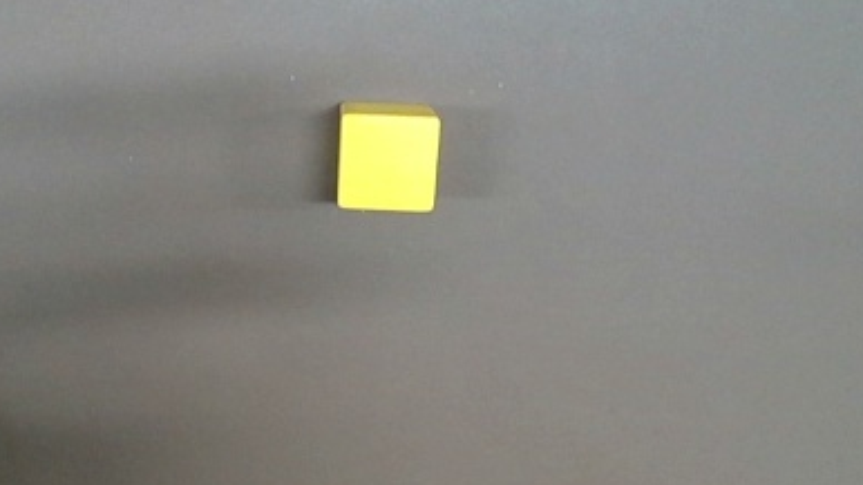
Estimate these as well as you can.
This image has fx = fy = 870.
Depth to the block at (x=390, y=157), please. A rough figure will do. About 0.45m.
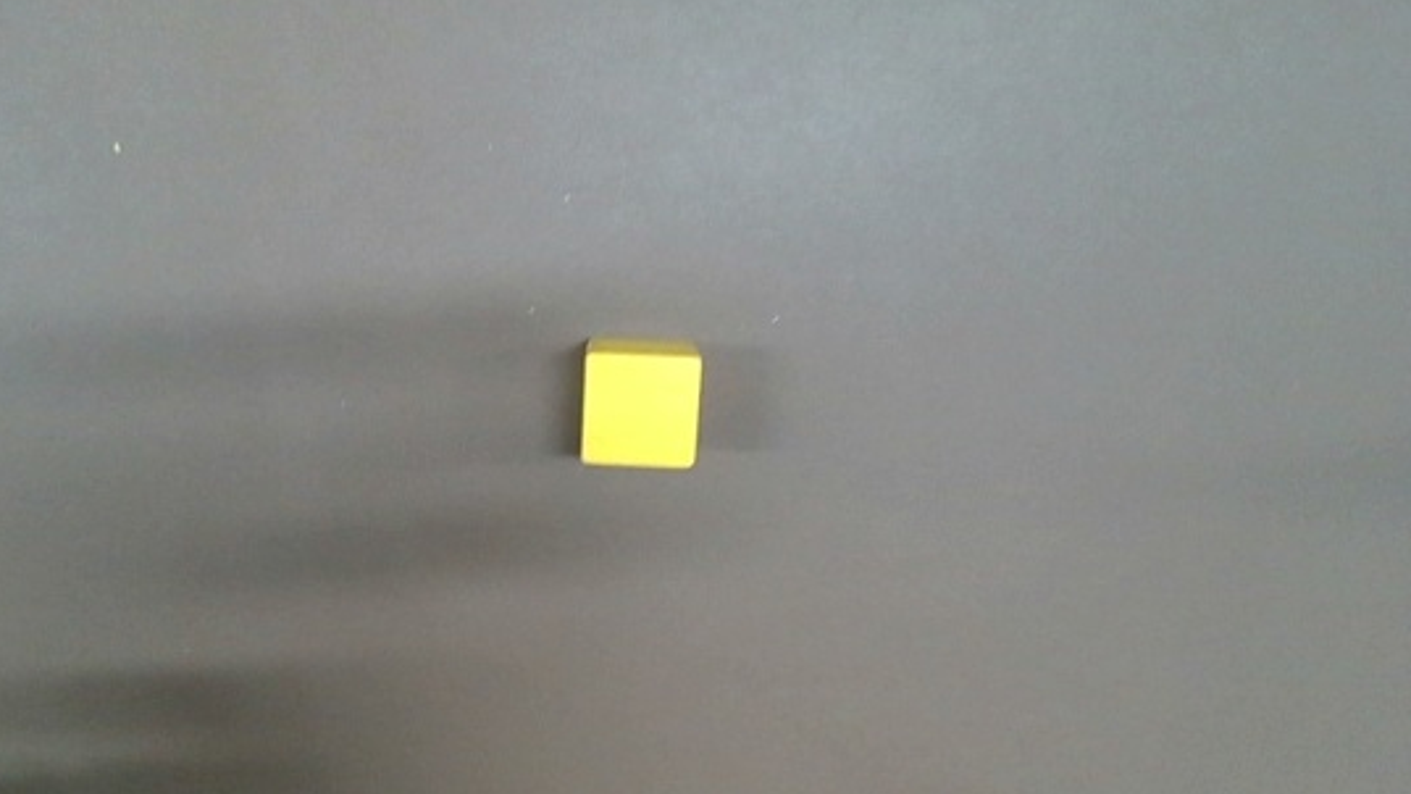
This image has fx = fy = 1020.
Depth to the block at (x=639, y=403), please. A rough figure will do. About 0.45m.
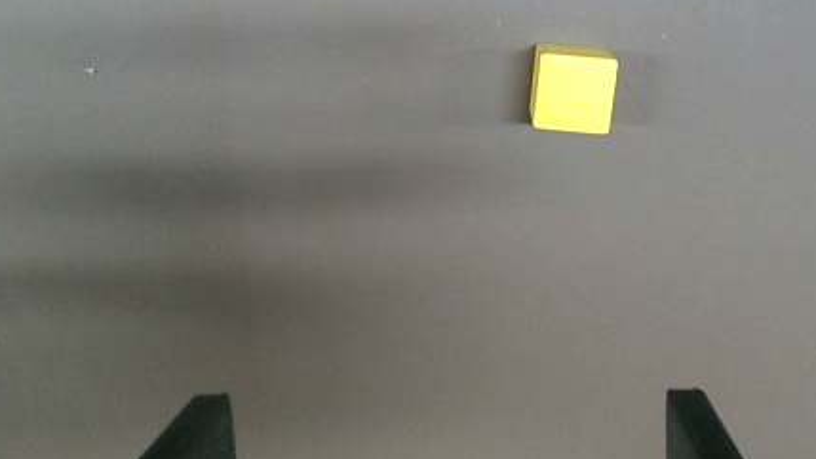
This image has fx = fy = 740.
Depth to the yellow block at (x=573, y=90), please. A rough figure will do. About 0.48m.
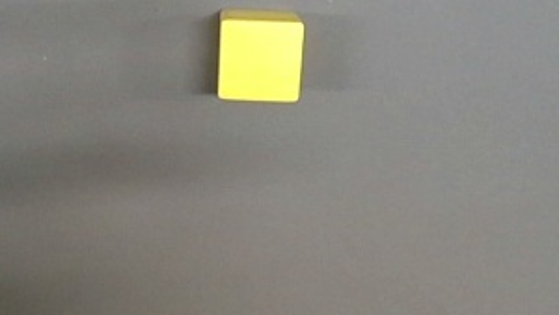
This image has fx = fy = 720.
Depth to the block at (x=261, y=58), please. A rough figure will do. About 0.45m.
